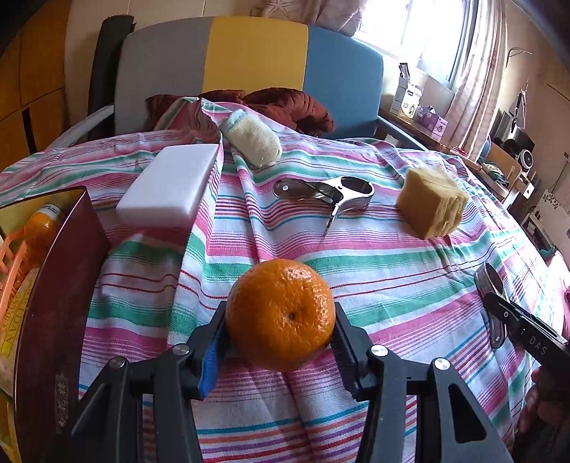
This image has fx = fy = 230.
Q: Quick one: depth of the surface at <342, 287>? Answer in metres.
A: The depth is 0.145 metres.
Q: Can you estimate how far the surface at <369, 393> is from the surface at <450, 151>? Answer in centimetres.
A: About 109.8 centimetres apart.
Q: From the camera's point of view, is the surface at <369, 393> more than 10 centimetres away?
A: No
